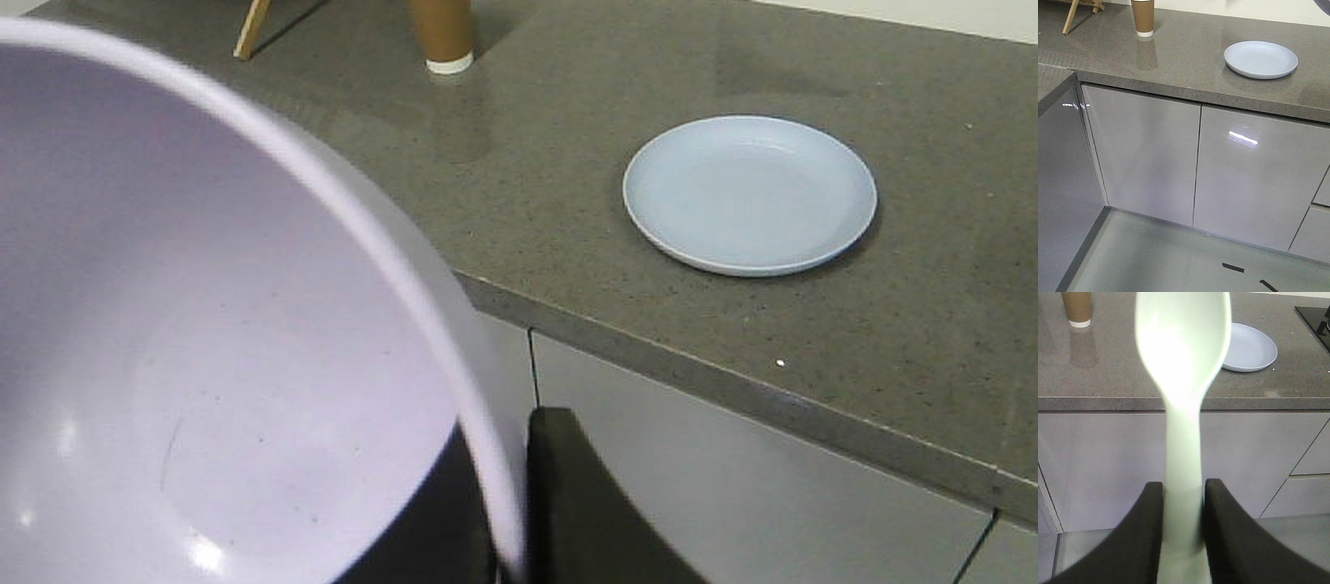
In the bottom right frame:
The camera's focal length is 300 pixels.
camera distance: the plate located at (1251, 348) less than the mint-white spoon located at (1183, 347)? no
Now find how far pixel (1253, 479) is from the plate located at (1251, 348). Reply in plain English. The straight-line distance between the plate located at (1251, 348) and pixel (1253, 479) is 0.445 meters.
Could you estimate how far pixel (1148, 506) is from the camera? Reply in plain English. Measured from the camera, pixel (1148, 506) is 0.094 meters away.
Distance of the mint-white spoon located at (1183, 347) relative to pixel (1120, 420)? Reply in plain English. Pixel (1120, 420) and the mint-white spoon located at (1183, 347) are 0.611 meters apart.
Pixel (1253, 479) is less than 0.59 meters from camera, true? no
